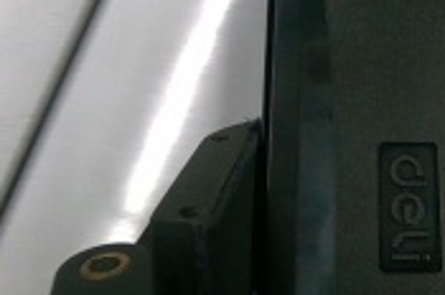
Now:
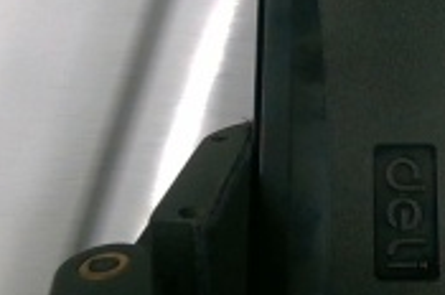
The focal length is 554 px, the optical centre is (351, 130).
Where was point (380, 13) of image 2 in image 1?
moved
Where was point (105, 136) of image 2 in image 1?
out of view
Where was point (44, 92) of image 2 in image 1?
out of view
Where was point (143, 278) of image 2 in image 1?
on the gripper
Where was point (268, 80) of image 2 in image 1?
on the gripper
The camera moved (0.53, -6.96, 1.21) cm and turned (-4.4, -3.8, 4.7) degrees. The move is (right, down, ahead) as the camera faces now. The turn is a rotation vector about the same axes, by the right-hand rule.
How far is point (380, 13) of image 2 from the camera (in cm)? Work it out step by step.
Same point in image 1: it moved, so can't triangulate
Estimated depth: about 8.6 cm
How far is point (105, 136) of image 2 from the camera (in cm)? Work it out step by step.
Same point in image 1: out of view, so can't triangulate
Estimated depth: about 12.9 cm
